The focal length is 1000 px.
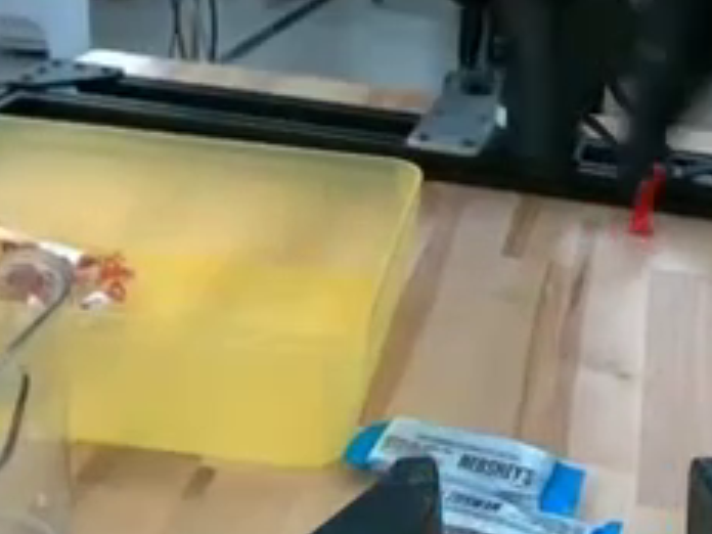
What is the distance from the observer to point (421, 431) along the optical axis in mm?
410

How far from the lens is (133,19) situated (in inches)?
150.35

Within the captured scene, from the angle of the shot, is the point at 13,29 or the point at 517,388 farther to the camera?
the point at 13,29

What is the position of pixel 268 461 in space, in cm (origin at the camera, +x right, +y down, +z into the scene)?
(-3.4, 7.9, 40.6)

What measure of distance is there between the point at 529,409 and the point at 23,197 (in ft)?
1.014

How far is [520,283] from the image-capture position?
0.547 m

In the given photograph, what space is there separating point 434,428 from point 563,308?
0.143m

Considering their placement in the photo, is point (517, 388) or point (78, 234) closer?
point (517, 388)

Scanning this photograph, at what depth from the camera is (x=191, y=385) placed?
0.394 metres

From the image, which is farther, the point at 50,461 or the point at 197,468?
the point at 197,468

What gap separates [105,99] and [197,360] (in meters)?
0.416

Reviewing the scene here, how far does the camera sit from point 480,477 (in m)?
0.384

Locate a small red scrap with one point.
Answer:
(646, 204)

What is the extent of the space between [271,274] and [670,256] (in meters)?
0.236

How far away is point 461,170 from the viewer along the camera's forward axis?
0.664 m

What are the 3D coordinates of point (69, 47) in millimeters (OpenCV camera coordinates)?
(-1001, -773, 3724)

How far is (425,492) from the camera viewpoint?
0.312 feet

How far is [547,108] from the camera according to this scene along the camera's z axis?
325 mm
